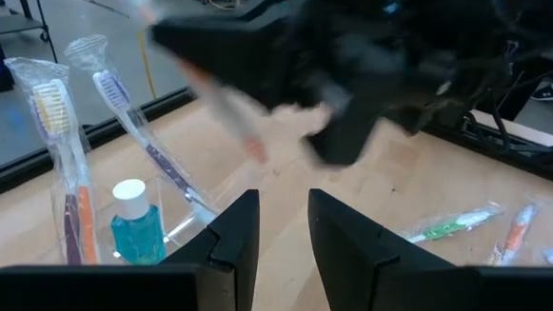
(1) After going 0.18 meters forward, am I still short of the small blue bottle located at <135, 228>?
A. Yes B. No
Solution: B.
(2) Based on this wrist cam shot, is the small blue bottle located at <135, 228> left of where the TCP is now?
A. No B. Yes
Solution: B.
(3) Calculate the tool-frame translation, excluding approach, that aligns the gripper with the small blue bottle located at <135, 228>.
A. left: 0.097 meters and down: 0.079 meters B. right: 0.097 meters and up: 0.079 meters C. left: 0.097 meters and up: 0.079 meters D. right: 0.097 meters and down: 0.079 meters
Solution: A.
